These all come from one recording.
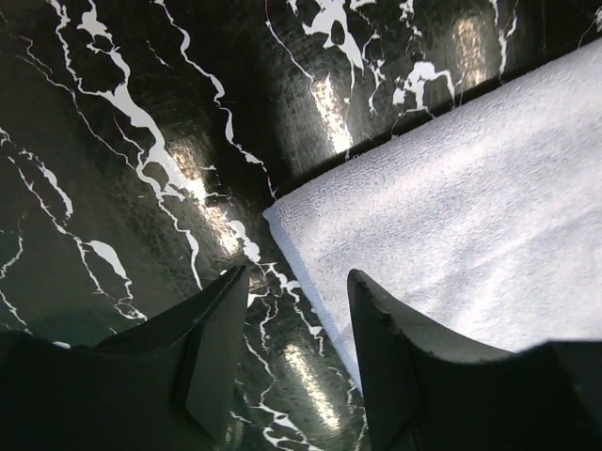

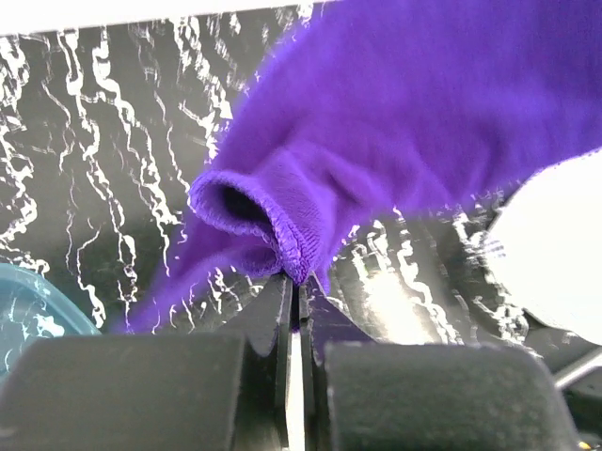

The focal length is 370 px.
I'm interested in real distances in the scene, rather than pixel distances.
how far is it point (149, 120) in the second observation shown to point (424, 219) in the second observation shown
approximately 0.438 m
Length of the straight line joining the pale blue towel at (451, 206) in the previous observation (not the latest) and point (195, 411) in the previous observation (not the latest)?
approximately 0.167 m
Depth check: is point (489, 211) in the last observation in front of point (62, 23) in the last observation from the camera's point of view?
nope
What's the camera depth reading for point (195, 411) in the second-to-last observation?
approximately 0.078 m
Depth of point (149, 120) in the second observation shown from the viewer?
approximately 0.517 m
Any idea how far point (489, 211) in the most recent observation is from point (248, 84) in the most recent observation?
approximately 0.450 m
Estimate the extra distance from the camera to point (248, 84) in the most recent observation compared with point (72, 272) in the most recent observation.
approximately 0.130 m
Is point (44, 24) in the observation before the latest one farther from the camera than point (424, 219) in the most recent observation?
nope
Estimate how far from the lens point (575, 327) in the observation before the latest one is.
approximately 0.266 m
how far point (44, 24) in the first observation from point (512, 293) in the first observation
approximately 0.284 m
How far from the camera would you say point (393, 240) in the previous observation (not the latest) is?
approximately 0.202 m
